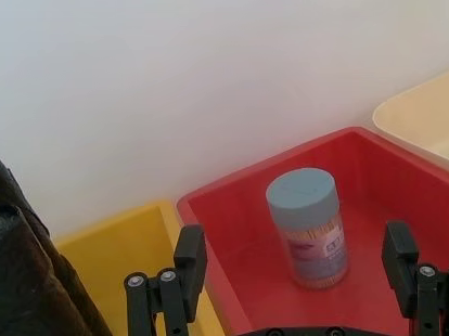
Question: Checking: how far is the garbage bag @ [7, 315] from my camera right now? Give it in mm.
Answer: approx. 174 mm

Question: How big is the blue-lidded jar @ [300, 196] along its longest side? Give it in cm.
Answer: approx. 9.2 cm

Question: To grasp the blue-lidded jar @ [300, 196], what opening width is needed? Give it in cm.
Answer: approx. 4.3 cm

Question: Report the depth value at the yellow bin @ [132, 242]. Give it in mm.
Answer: approx. 358 mm

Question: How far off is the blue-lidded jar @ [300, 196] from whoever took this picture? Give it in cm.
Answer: approx. 29.9 cm

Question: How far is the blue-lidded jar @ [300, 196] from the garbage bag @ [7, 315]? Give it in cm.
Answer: approx. 18.4 cm

